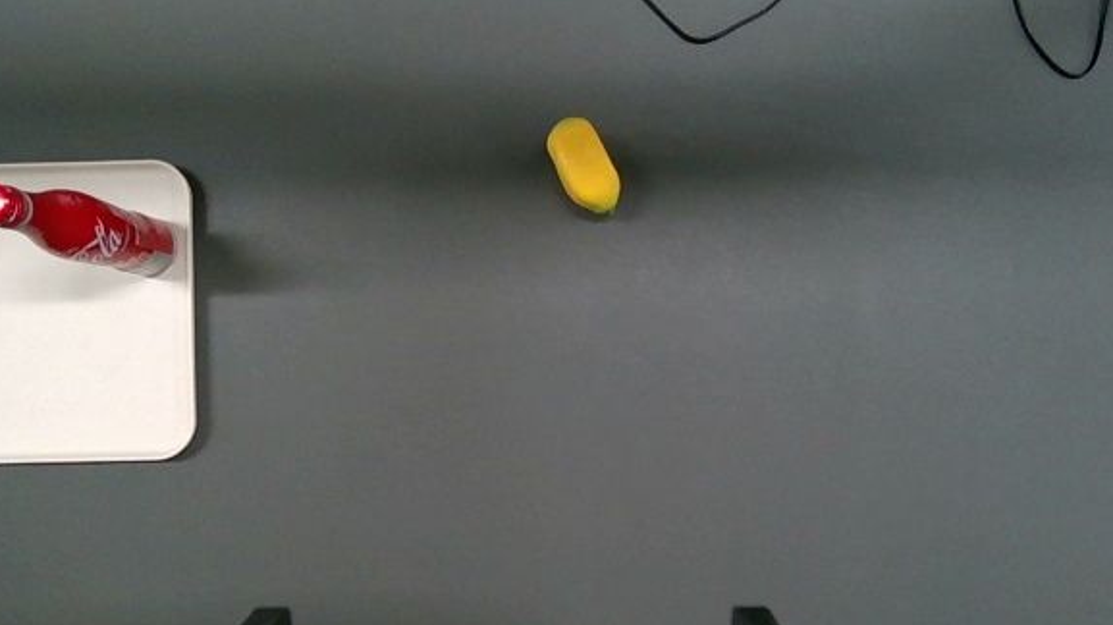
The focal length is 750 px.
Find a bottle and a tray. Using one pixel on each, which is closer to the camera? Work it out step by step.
Bottle: pixel (81, 230), depth ≈ 54.5 cm
Tray: pixel (41, 367), depth ≈ 66.2 cm
Depths: 54.5 < 66.2
Answer: bottle
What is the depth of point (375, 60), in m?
0.666
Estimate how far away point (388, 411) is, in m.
0.662
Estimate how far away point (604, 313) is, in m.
0.664
